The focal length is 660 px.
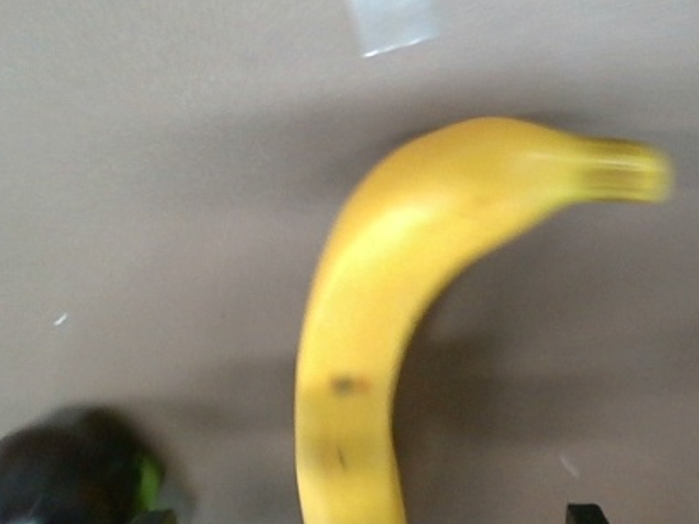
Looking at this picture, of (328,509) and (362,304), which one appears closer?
(362,304)

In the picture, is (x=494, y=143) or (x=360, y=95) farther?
(x=360, y=95)

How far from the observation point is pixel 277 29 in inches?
8.05

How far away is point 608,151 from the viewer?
175 millimetres

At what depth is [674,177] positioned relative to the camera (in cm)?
19.7

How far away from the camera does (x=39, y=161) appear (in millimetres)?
232

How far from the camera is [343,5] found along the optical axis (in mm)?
199

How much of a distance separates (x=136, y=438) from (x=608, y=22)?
0.729 feet

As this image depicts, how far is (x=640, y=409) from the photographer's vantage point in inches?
8.76

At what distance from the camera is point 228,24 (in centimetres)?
20.7

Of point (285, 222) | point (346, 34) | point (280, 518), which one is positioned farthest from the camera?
point (280, 518)

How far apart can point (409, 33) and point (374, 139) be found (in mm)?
34

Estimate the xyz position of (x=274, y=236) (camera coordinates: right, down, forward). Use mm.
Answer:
(-25, -9, 227)

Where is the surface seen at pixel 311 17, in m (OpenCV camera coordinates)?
(-0.011, -0.074, 0.202)

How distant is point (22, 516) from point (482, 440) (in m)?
0.15

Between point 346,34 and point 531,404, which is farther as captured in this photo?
point 531,404

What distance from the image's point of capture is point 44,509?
21.7cm

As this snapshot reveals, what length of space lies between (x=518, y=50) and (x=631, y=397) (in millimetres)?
125

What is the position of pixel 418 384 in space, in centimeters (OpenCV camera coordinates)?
(2.5, 4.4, 23.4)

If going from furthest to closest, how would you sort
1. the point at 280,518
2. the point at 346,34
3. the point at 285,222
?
the point at 280,518 → the point at 285,222 → the point at 346,34

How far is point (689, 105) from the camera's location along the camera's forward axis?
0.19 m

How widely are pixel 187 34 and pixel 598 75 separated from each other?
12.6 cm

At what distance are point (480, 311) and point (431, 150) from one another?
66 millimetres
